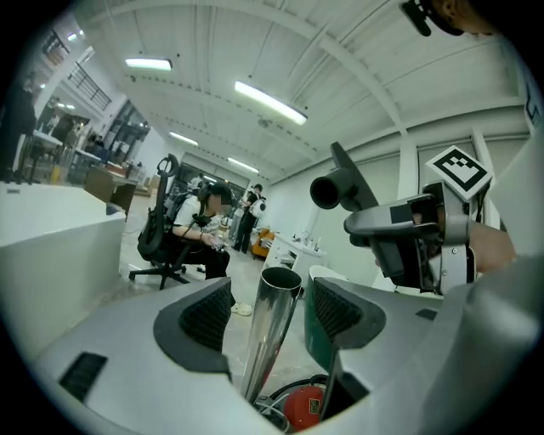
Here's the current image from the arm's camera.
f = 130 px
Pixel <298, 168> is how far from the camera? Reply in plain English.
By my estimate, pixel <298, 168> is 3.79 meters from the camera.

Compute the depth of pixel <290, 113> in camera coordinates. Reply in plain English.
Seen from the camera, pixel <290, 113> lies at a depth of 1.61 meters.

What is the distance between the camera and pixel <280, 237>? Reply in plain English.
The camera sees pixel <280, 237> at a depth of 2.37 meters.

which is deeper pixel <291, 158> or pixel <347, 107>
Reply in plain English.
Of pixel <291, 158> and pixel <347, 107>, the more distant from the viewpoint is pixel <291, 158>.

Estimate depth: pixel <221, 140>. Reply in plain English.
The scene depth at pixel <221, 140> is 3.86 meters.

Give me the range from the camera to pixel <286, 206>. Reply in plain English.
Relative to the camera, pixel <286, 206> sits at a depth of 3.89 meters.

